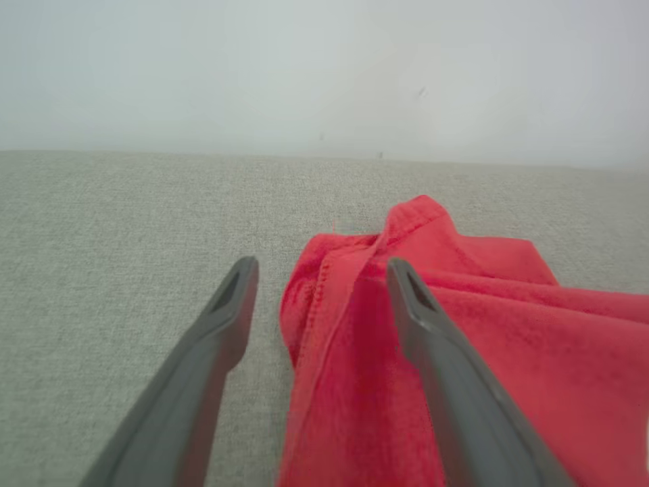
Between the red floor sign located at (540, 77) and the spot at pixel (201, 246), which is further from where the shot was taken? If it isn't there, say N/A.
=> N/A
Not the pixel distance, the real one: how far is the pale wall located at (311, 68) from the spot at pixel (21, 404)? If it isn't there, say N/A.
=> about 38.6cm
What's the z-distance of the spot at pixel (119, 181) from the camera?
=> about 21.0cm
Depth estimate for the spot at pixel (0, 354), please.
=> about 11.9cm
